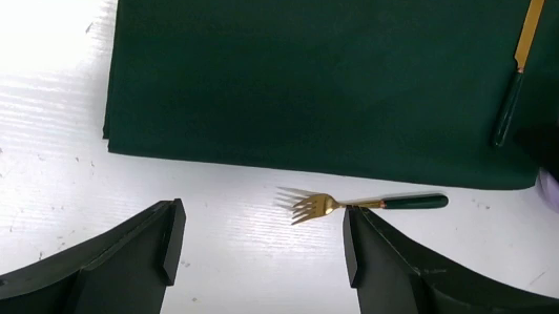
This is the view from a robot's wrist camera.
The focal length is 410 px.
**Question:** How far in front of the end effector tip, along its axis, is the knife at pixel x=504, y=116? Report lengths in meters.
**Answer:** 0.238

**Question:** How much left-right adjustment before the fingers are lined up with the fork? Report lengths in meters. Count right as positive.
**Answer:** 0.036

**Question:** The knife, relative to the gripper: left side or right side?
**Answer:** right

